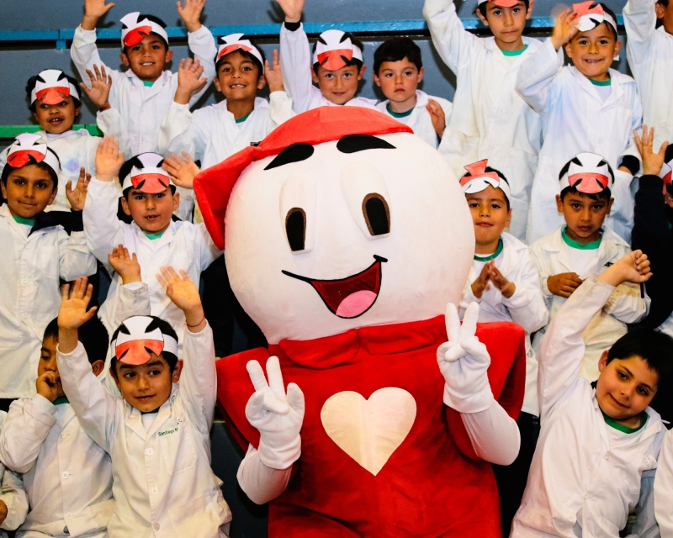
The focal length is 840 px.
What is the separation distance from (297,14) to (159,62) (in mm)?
801

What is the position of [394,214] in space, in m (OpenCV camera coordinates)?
(0.14, -0.13, 2.07)

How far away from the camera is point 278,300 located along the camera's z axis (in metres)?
2.11

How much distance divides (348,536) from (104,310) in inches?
62.6

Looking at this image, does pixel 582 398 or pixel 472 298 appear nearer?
pixel 582 398

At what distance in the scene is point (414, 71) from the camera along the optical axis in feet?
12.9

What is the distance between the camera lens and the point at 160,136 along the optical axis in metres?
3.86

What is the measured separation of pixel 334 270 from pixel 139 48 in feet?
8.49

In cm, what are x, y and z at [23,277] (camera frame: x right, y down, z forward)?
(-123, 3, 328)

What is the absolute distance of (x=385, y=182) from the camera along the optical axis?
210 cm

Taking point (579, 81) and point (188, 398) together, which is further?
point (579, 81)

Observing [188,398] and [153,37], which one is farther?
[153,37]

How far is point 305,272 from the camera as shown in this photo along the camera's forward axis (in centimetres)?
206

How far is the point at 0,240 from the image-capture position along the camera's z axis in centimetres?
331

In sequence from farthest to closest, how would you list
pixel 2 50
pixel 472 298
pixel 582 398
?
pixel 2 50 > pixel 472 298 > pixel 582 398

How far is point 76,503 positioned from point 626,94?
2.82 meters

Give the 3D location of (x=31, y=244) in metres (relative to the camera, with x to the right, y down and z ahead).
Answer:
(-1.21, -0.10, 3.31)

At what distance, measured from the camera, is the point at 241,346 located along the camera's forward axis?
11.8ft

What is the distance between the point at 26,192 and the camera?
3.34 meters

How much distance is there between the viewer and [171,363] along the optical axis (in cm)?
266

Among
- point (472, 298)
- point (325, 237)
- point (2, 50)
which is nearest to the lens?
point (325, 237)

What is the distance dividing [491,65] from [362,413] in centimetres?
237

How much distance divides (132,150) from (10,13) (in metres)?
1.56
